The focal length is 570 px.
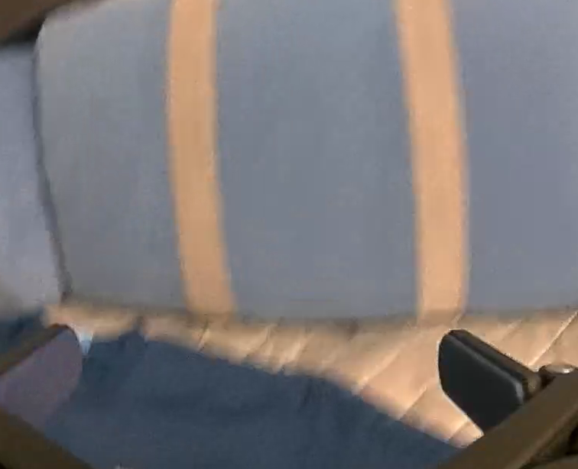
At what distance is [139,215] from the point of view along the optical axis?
0.524m

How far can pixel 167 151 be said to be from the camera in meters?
0.503

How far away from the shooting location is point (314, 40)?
46.2 centimetres

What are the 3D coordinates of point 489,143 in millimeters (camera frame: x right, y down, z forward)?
(168, -74, 449)

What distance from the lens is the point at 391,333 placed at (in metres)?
0.510

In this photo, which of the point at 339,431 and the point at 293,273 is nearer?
the point at 339,431

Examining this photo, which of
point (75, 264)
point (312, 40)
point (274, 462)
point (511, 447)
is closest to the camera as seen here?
point (511, 447)

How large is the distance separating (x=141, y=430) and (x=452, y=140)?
1.171 ft

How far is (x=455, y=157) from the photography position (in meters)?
0.456

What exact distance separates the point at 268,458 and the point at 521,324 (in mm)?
263

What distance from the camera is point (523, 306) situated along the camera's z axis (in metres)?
0.490

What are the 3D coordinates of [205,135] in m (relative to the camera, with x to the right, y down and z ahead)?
(-0.074, -0.087, 0.492)

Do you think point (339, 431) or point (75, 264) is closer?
point (339, 431)

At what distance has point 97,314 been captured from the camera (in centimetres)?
59.4

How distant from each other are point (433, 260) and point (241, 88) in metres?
0.223

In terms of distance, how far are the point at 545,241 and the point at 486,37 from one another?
183 millimetres

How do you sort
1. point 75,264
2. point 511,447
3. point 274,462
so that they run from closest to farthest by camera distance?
point 511,447
point 274,462
point 75,264

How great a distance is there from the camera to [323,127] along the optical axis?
1.546ft

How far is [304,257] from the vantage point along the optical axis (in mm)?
505

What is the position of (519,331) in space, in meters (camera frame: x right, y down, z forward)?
(0.215, 0.092, 0.495)

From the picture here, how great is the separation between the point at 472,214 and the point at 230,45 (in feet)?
0.839

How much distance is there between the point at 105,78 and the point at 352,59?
0.232 m

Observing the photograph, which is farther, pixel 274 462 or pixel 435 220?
pixel 435 220
